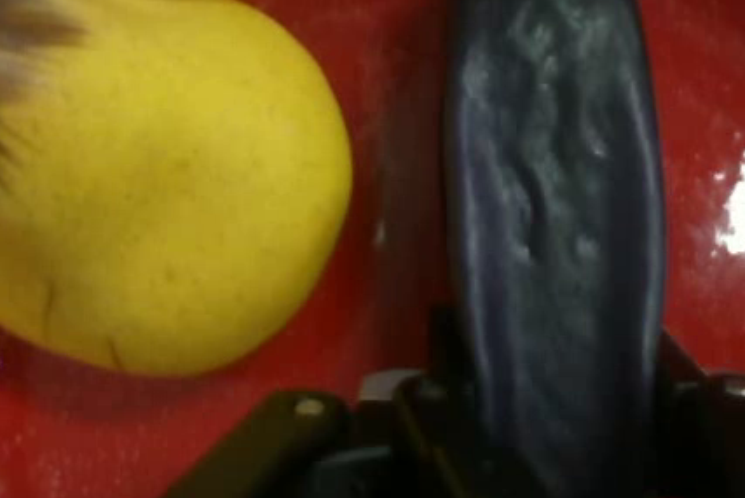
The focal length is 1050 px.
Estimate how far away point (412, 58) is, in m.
0.23
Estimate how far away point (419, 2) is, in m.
0.23
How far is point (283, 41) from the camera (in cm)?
19.9
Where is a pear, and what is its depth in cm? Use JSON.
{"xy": [124, 154], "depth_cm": 16.9}
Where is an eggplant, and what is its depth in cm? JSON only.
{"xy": [555, 201], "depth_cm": 15.6}
